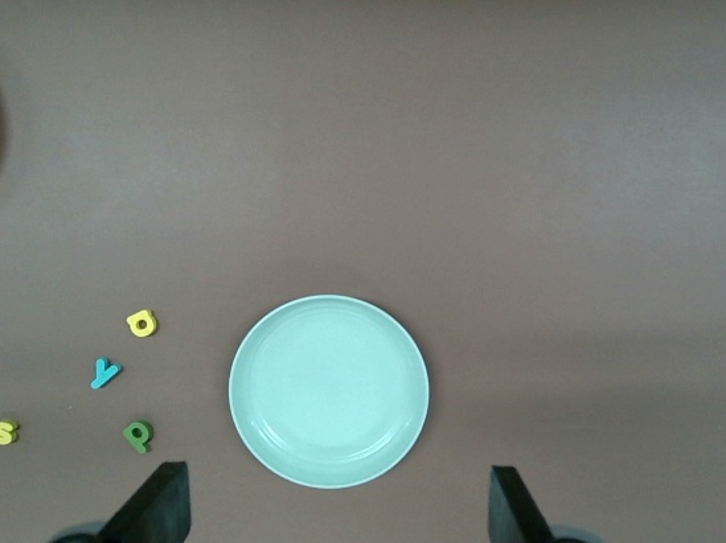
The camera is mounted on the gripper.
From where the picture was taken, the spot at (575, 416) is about 52.3 centimeters away.
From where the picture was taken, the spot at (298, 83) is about 50.8 centimeters away.
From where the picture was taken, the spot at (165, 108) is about 51.4 centimeters away.
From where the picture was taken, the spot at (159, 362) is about 53.4 centimeters away.
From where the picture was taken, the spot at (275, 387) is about 52.5 centimeters away.
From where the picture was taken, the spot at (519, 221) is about 51.1 centimeters away.
